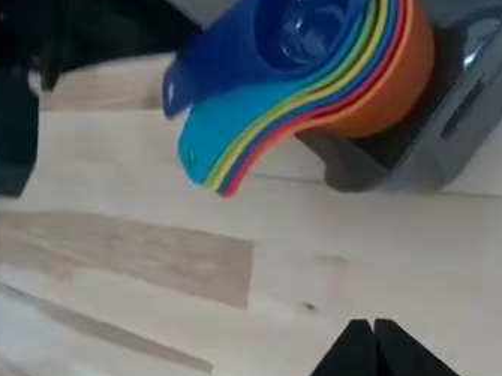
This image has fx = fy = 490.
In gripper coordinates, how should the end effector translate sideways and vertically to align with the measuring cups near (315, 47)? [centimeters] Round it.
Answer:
1 cm left; 7 cm up
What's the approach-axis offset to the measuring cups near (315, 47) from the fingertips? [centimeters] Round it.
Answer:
14 cm
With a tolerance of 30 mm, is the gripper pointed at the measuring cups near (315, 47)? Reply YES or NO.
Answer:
NO
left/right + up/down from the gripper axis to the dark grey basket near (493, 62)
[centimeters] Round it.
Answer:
7 cm right; 6 cm up
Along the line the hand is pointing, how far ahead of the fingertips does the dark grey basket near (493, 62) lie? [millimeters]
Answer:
157 mm
